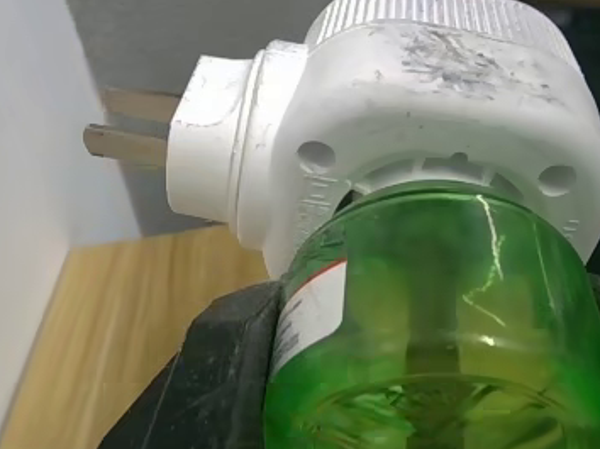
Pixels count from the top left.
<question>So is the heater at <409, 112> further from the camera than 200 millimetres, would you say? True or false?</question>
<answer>False</answer>
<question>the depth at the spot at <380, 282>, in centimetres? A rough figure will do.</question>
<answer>Along the camera's viewing axis, the spot at <380, 282> is 8 centimetres out.</answer>
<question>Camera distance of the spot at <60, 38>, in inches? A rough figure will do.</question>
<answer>The z-distance from the camera to the spot at <60, 38> is 25 inches.</answer>
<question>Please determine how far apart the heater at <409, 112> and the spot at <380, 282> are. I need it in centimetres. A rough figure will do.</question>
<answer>The heater at <409, 112> and the spot at <380, 282> are 3 centimetres apart.</answer>
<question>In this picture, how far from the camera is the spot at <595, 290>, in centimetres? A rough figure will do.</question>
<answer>The camera sees the spot at <595, 290> at a depth of 8 centimetres.</answer>
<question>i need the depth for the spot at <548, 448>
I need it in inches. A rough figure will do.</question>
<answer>The spot at <548, 448> has a depth from the camera of 3 inches.</answer>
